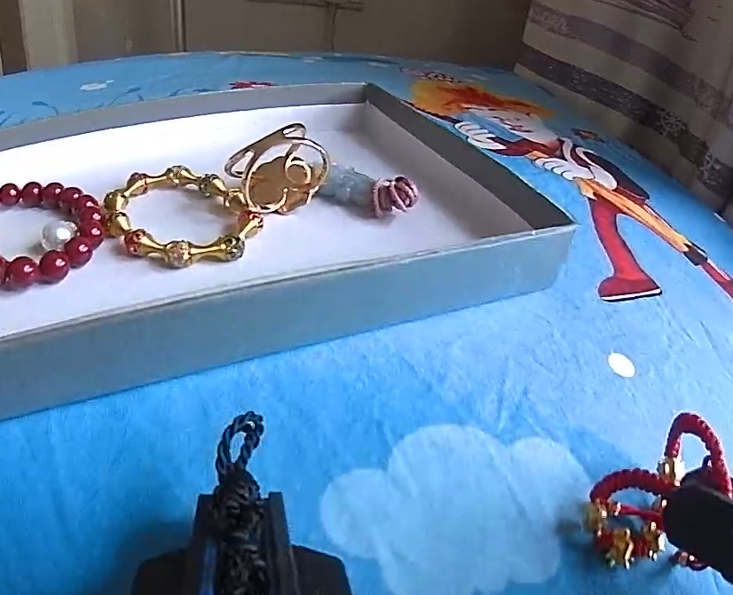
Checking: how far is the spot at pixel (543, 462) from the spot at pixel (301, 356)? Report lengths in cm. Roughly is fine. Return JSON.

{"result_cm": 8}

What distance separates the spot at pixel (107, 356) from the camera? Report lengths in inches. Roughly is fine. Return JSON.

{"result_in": 5}

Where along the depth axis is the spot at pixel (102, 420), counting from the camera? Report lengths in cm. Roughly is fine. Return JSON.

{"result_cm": 14}

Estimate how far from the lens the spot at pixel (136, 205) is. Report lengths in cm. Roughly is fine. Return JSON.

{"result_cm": 23}

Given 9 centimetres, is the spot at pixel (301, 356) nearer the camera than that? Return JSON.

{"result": false}

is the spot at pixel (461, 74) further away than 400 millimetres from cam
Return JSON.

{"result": true}

